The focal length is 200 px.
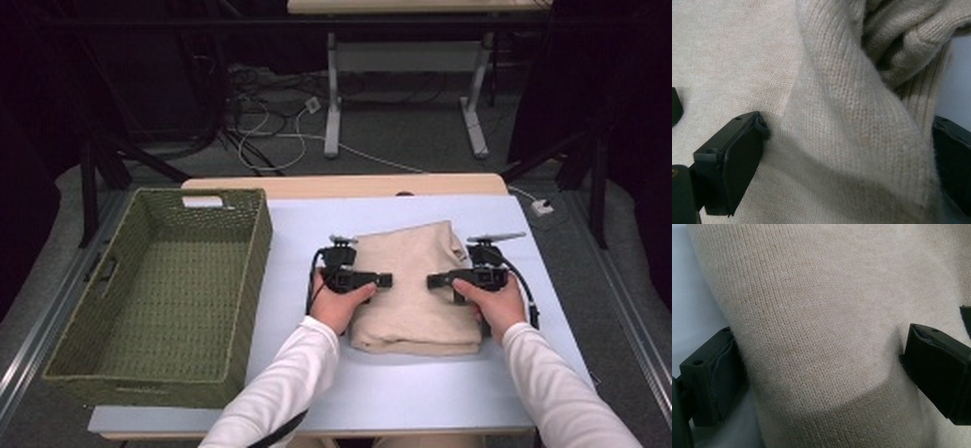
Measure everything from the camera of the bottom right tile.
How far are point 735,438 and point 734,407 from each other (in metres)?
0.01

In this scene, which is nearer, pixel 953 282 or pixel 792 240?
pixel 792 240

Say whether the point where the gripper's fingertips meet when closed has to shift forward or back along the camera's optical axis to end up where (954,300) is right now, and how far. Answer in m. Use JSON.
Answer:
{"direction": "forward", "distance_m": 0.034}

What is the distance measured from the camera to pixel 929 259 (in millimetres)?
138

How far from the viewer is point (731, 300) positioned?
68 mm

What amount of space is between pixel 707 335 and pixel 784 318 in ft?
0.16

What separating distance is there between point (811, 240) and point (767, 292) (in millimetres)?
33

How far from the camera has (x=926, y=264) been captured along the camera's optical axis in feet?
0.45

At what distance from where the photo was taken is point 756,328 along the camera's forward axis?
6.6 cm

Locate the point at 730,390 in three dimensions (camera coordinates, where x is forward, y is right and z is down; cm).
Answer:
(7.4, -3.4, 2.0)

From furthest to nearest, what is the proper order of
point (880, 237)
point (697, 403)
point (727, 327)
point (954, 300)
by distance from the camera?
point (954, 300) → point (880, 237) → point (727, 327) → point (697, 403)

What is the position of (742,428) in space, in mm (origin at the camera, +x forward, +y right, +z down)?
(89, -35, 41)

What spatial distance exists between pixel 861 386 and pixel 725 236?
71 millimetres

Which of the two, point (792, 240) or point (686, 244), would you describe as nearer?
point (792, 240)

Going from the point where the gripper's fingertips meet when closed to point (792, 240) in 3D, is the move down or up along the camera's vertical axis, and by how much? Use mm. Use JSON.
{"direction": "up", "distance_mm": 39}

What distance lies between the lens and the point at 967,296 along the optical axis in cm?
15.0

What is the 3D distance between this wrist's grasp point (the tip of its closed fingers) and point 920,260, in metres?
0.08

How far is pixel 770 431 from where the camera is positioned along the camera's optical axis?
7.3 centimetres

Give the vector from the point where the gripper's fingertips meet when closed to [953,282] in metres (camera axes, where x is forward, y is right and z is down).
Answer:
(0.035, 0.088, -0.040)

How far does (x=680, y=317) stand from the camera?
0.09 meters

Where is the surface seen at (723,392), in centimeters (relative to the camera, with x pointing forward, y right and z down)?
(7.0, -3.5, 2.0)

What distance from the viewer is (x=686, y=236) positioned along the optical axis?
10.4 cm

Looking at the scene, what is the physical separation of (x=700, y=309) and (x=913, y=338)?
9.9cm

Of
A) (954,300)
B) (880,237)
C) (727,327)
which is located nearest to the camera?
(727,327)

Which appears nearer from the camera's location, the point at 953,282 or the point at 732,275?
the point at 732,275

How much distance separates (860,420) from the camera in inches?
2.63
